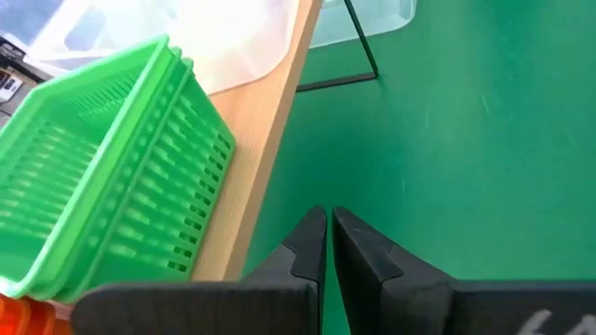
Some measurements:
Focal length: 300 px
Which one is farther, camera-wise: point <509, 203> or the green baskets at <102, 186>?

point <509, 203>

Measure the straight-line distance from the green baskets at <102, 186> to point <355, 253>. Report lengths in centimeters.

9.4 cm

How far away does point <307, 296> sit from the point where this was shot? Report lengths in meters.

0.039 m

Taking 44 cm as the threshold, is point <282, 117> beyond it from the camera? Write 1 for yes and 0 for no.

0

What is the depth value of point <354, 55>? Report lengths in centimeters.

41.7 cm

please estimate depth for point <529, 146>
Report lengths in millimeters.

250 mm

